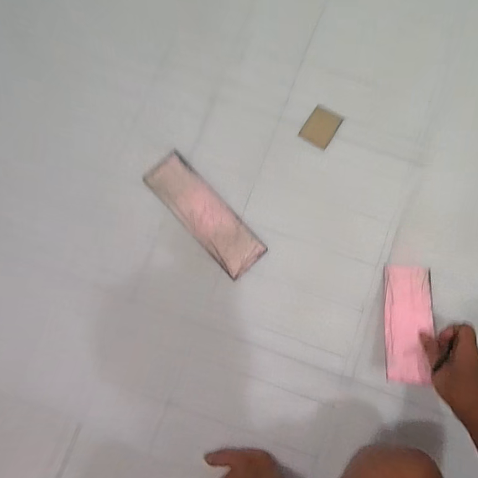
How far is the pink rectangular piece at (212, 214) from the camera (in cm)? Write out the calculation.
Opposite edges: (156, 163), (252, 266)
True size ≈ 25.1 cm
Size in the image = √((252 − 156)² + (266 − 163)²) = 141 px
Focal length ≈ 330 px
Distance = focal length × true size / size in the image = 330 × 25.1 / 141 = 58.7 cm
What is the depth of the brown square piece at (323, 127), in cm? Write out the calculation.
Opposite edges: (331, 110), (311, 144)
True size ≈ 7.4 cm
Size in the image = √((331 − 311)² + (144 − 110)²) = 39 px
Distance = focal length × true size / size in the image = 330 × 7.4 / 39 = 62.6 cm
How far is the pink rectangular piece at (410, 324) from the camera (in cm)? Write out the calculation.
Opposite edges: (408, 265), (408, 383)
True size ≈ 18.8 cm
Size in the image = 383 − 265 = 118 px
Distance = focal length × true size / size in the image = 330 × 18.8 / 118 = 52.6 cm
